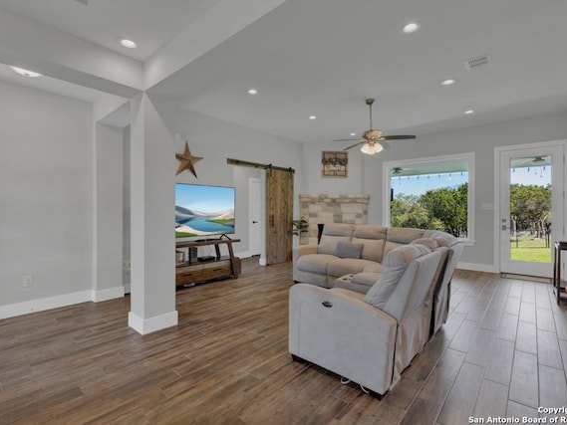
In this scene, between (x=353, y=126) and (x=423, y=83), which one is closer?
(x=423, y=83)

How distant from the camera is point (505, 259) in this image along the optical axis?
17.4ft

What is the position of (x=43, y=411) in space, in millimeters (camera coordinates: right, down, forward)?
(-1495, 1241, 1786)

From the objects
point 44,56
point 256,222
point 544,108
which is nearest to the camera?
point 44,56

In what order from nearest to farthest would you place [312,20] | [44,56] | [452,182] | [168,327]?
[312,20] → [44,56] → [168,327] → [452,182]

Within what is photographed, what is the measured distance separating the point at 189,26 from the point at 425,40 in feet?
7.00

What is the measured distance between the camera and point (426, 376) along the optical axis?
2.12 meters

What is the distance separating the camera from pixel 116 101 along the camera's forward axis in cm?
335

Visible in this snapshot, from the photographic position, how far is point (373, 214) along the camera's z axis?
22.2 ft

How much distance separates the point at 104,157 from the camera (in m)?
3.92

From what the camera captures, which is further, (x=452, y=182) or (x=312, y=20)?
(x=452, y=182)

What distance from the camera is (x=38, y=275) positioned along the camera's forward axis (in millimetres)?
3499

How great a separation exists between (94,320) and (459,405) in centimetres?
352

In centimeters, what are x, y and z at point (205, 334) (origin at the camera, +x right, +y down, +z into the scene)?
(-77, 121, 282)

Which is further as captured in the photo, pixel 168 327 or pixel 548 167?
pixel 548 167

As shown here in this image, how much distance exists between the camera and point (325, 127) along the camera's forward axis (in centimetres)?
576

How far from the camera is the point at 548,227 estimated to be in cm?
494

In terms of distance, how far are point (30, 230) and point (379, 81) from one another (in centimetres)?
463

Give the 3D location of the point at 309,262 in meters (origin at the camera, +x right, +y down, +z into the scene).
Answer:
(0.40, 0.76, 4.35)

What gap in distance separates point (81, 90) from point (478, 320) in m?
5.34

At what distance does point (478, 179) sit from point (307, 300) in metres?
5.15

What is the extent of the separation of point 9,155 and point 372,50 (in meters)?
4.18

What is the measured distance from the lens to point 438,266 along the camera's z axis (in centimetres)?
241
